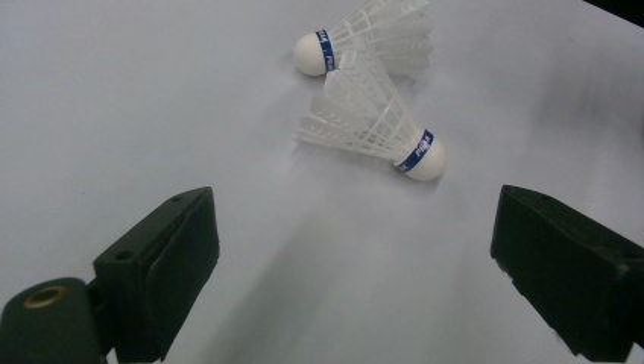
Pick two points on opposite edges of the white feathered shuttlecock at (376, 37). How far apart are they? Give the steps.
Real size ≈ 7.5 cm
Opposite edges: (303, 37), (427, 37)
Apparent size = 427 - 303 = 124 px
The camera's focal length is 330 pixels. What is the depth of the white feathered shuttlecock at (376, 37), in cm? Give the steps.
Depth = focal length × real size / apparent size = 330 × 7.5 / 124 = 20.0 cm
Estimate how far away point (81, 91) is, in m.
0.18
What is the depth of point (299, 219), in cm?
16.5
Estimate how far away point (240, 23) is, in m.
0.23
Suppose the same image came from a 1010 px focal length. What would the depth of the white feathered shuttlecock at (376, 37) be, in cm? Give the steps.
Depth = focal length × real size / apparent size = 1010 × 7.5 / 124 = 61.1 cm
